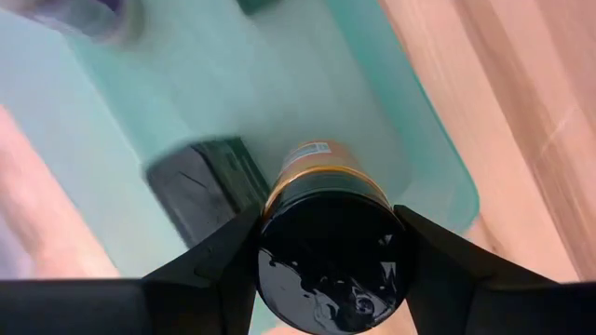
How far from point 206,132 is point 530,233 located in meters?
0.243

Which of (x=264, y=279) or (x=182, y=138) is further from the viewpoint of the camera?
(x=182, y=138)

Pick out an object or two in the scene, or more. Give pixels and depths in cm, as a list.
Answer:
- dark grey block [201, 181]: 13.5 cm
- black lid [328, 256]: 7.7 cm

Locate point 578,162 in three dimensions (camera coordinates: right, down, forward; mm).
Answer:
(192, -5, 206)

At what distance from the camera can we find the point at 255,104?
211 millimetres

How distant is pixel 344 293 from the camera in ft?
0.258

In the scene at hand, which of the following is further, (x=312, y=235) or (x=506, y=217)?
(x=506, y=217)

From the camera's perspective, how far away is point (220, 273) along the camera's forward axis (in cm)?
6.2

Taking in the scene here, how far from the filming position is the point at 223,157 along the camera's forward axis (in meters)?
0.157

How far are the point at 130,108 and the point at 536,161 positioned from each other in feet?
0.947

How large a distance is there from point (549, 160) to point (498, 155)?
3.5 centimetres

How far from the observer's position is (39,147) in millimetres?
223

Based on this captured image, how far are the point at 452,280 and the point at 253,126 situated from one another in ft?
0.562

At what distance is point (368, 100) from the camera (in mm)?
207

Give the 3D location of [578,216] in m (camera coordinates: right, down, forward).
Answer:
(0.196, 0.033, 0.211)

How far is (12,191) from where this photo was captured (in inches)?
9.02

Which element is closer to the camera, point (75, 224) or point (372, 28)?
point (372, 28)

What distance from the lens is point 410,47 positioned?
0.201 m
